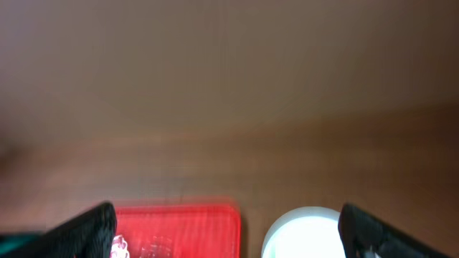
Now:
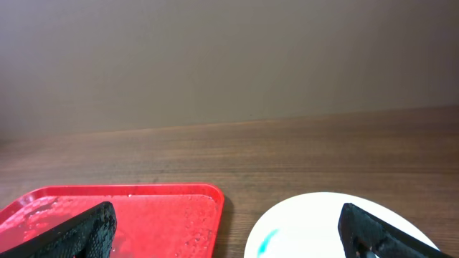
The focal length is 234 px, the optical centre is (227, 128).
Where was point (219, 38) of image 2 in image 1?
[220, 59]
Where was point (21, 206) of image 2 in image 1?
hidden
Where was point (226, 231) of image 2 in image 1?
[245, 243]
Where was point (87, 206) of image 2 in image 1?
[134, 222]
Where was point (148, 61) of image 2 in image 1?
[155, 80]
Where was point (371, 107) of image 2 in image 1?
[358, 110]
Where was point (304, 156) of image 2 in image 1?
[300, 168]
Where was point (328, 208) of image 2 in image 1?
[316, 228]
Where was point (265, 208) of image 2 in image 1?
[271, 222]
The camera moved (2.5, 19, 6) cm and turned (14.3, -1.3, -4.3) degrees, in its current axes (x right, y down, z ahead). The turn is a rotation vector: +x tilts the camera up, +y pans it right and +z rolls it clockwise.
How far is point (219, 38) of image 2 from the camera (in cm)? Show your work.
Match in image 1: (220, 59)
Lens distortion: small
Corrected for the turn = (220, 59) rotated by (-14.3, 1.3, 4.3) degrees = (228, 119)
Disparity in y = 119 - 38 = 81 px
Pixels from centre = 119 - 128 = -9 px
Depth = (focal length · move down - pixels from centre · move ahead) / disparity = (234 · 19 - (-9) · 6) / 81 = (4446 - (-54)) / 81 = 4500 / 81 = 55.6 cm
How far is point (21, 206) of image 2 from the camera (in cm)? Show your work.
Match in image 1: hidden, so can't triangulate
Depth by eye ≈ 43.4 cm
